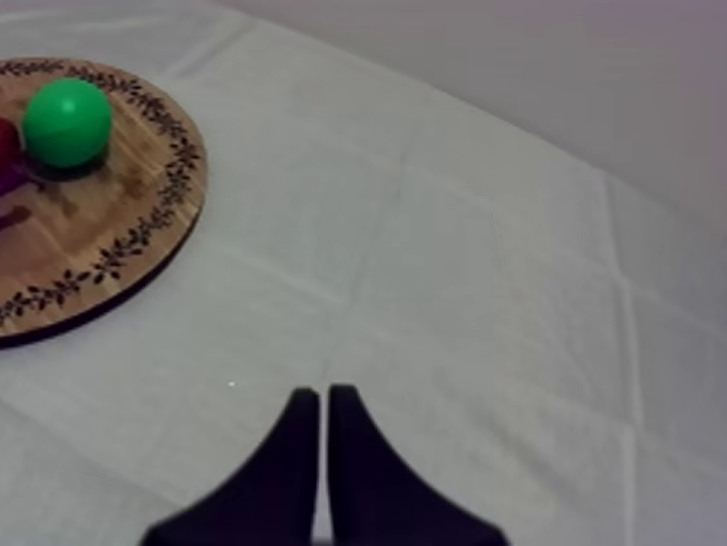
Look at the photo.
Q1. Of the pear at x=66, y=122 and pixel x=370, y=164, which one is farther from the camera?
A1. pixel x=370, y=164

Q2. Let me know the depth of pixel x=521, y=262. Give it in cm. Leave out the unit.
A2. 43.3

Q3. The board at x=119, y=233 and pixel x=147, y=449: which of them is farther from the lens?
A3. board at x=119, y=233

